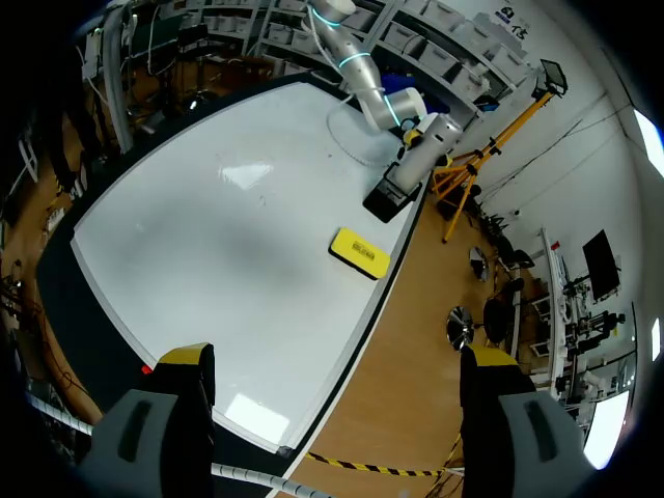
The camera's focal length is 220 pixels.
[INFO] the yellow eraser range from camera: 38.6 cm
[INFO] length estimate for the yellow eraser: 10.9 cm
